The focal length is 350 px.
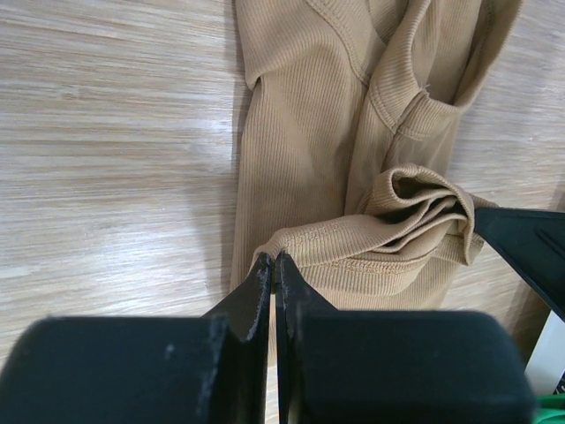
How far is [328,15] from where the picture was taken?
0.161 metres

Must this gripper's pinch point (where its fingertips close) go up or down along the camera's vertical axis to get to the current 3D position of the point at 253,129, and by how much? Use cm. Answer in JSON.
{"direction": "up", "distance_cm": 6.1}

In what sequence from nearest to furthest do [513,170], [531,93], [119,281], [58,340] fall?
[58,340], [119,281], [531,93], [513,170]

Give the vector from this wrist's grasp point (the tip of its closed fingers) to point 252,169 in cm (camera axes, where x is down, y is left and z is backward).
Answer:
(-4.2, 1.3, -3.3)

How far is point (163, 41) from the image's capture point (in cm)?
14.8

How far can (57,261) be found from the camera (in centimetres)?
16.2

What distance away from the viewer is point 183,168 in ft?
0.567

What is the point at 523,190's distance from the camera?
1.083 feet

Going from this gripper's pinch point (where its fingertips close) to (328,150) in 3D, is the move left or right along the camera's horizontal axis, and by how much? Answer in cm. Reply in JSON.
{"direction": "right", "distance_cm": 2.9}

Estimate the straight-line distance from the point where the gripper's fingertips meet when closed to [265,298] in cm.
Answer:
5.7

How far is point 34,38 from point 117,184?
2.50 inches

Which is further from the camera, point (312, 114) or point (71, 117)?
point (312, 114)

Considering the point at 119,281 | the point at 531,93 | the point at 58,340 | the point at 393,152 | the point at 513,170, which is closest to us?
the point at 58,340

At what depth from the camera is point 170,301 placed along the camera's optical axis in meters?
0.198

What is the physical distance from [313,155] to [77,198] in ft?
0.394

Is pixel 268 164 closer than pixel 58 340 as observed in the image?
No

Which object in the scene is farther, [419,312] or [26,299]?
[26,299]

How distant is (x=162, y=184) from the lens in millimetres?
171

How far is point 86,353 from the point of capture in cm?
3.1

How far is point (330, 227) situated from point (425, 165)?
0.100 m

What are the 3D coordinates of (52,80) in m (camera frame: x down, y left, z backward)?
(-0.053, 0.091, -0.136)

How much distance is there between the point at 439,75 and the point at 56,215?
0.226 meters

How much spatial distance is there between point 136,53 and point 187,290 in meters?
0.125

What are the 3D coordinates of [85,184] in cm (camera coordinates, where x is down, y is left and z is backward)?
(-1.3, 8.9, -15.5)

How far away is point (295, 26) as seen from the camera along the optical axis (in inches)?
6.25

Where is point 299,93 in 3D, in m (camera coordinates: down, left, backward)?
(-0.061, -0.008, -0.176)
